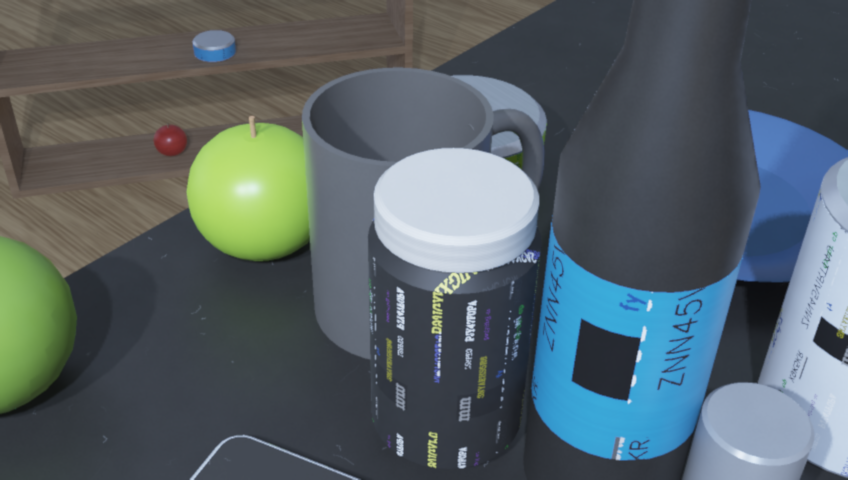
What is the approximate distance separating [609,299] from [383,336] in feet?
0.292

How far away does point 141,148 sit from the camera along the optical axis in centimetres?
220.8

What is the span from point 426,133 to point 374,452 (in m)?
0.142

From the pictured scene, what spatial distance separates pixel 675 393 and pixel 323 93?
18.7 cm

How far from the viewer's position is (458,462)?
1.224 feet

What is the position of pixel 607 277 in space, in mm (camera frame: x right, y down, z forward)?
(54, 11, 293)

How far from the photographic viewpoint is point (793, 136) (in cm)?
55.2

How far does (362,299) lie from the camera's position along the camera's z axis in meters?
0.409

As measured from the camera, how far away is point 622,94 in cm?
27.4

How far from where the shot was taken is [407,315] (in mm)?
333

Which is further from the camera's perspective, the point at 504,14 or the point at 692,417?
the point at 504,14

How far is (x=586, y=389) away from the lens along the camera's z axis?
323mm

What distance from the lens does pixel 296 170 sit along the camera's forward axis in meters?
0.449

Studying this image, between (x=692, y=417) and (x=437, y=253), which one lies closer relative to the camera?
(x=437, y=253)

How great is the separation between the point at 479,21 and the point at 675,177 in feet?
8.483

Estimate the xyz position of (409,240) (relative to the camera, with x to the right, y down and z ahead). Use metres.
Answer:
(-0.005, 0.000, 0.317)

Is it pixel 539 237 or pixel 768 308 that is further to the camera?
pixel 768 308
